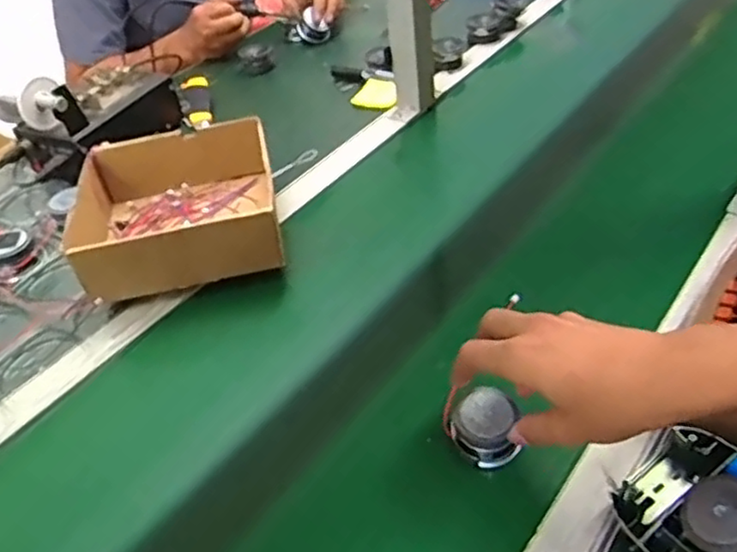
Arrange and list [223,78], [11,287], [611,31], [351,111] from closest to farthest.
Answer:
1. [11,287]
2. [351,111]
3. [223,78]
4. [611,31]

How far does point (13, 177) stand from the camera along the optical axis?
2.887 ft

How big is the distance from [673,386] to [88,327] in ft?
1.74

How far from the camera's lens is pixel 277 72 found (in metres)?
1.06

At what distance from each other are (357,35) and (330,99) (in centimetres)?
20.9

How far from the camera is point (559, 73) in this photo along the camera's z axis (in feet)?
5.06

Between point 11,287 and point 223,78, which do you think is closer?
point 11,287

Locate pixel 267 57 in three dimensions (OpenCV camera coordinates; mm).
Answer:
(-161, -349, 1075)

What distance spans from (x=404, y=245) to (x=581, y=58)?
2.904 ft

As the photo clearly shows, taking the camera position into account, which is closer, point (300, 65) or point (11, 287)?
point (11, 287)

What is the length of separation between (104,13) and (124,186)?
49.5cm

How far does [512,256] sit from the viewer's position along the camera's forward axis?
2.738ft

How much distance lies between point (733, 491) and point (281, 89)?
820 mm

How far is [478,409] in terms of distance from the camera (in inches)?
19.90

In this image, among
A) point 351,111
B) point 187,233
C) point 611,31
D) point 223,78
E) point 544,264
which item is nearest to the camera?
point 187,233

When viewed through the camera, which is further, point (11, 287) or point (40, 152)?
point (40, 152)

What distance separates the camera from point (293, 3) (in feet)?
3.69

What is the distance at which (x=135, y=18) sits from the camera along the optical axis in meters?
1.20

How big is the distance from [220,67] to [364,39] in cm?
23.4

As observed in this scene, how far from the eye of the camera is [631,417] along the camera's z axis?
0.38m

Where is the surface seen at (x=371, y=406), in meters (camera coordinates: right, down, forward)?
(0.003, 0.132, 0.680)

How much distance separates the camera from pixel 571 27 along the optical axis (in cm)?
147.5

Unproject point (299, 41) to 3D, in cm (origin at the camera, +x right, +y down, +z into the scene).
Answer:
(-11.4, -39.1, 112.6)
